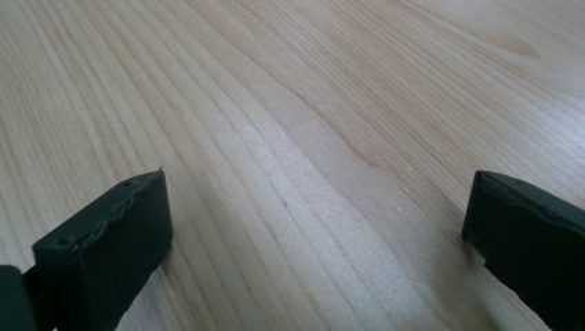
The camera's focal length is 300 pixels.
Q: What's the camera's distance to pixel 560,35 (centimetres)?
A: 13.3cm
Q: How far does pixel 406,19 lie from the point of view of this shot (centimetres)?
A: 13.8cm
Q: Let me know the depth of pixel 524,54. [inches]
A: 5.0in
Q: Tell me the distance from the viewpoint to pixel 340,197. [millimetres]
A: 100mm
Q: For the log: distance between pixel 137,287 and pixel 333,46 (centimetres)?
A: 11.5cm
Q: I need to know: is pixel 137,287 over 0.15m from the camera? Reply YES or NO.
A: NO
